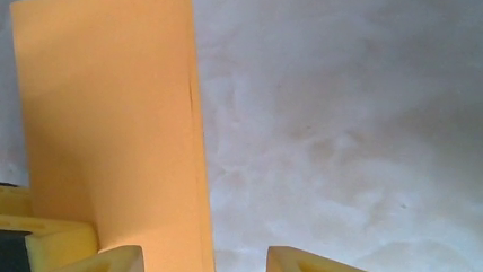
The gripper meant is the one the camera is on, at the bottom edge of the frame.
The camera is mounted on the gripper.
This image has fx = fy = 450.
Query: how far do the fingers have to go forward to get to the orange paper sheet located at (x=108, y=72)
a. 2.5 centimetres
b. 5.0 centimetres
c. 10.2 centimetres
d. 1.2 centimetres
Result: c.
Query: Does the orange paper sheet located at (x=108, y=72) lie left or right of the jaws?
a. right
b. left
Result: b.
